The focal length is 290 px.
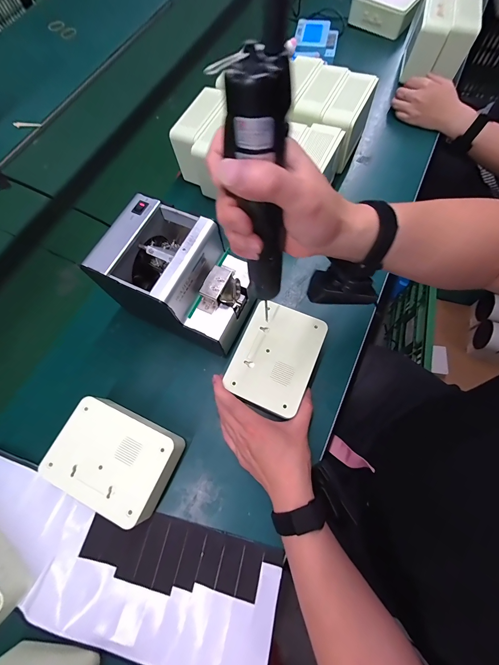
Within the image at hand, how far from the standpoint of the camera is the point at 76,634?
1.098 ft

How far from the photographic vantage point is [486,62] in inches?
42.72

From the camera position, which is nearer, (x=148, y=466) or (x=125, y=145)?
(x=148, y=466)

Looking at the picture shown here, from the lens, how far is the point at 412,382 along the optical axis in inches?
22.30

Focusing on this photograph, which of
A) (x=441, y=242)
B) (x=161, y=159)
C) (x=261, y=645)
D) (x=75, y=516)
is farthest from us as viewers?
(x=161, y=159)

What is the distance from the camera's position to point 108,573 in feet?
1.18

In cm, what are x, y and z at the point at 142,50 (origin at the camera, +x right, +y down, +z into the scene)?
(-30.5, -80.5, 78.0)

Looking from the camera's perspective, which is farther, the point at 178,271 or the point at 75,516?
the point at 75,516

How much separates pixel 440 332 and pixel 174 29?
1282 millimetres

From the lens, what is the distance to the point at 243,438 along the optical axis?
35.6 centimetres

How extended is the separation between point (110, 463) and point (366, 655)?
308mm

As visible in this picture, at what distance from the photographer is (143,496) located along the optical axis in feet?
1.10

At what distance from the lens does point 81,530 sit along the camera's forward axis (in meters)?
0.37

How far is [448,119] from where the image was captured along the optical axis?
544 mm

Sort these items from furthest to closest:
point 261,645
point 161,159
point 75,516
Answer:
point 161,159, point 75,516, point 261,645

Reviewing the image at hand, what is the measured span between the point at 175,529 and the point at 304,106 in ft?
2.19

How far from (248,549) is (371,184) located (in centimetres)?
64.2

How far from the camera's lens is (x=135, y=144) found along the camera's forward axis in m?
0.72

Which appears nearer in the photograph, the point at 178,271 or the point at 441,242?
the point at 441,242

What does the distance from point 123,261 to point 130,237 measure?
3.2 cm

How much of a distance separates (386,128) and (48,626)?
3.098 ft

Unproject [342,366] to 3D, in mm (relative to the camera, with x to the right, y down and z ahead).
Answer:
(141, 51, 440)

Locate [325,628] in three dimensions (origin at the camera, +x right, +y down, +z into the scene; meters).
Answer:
(0.069, 0.270, 0.275)
